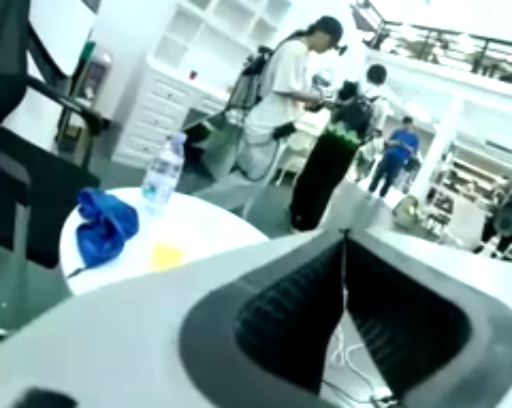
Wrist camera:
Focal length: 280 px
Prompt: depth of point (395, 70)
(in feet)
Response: 15 ft

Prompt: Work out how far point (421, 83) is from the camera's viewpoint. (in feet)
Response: 14 ft

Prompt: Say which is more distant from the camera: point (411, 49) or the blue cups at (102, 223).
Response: Point (411, 49)

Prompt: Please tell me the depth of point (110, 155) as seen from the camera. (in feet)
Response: 7 ft

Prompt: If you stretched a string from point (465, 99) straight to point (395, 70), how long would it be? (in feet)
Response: 5 ft

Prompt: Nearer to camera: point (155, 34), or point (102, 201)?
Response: Point (102, 201)

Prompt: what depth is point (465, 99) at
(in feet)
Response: 12 ft

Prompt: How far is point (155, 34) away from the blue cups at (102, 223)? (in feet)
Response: 7 ft

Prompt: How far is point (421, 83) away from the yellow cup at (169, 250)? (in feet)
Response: 18 ft

